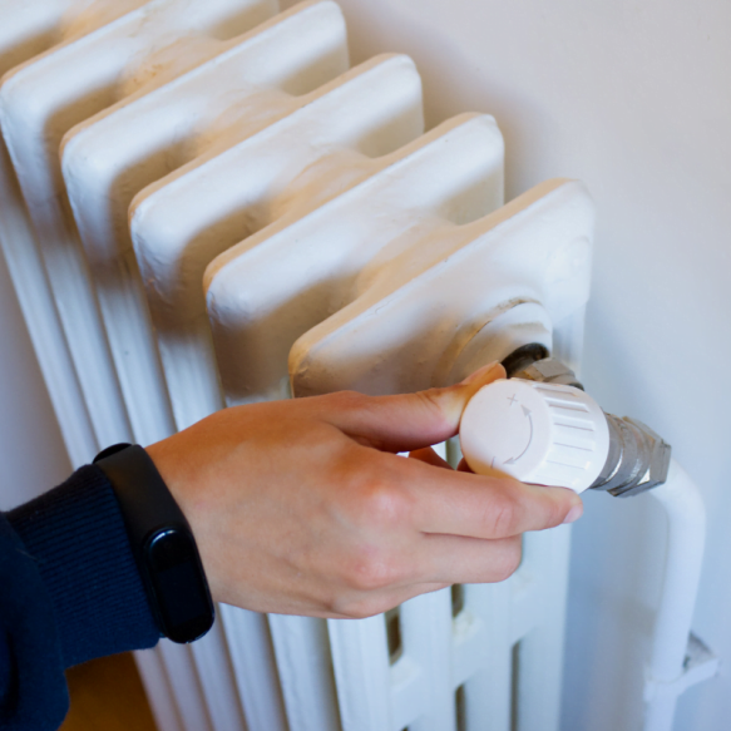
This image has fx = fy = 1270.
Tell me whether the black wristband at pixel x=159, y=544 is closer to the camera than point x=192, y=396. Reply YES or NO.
YES
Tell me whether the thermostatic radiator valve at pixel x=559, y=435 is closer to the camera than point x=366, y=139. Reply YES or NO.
YES
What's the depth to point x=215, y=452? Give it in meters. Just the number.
0.501
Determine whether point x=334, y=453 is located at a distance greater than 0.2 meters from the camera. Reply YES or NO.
YES
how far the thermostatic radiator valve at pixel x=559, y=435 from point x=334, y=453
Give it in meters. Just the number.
0.085
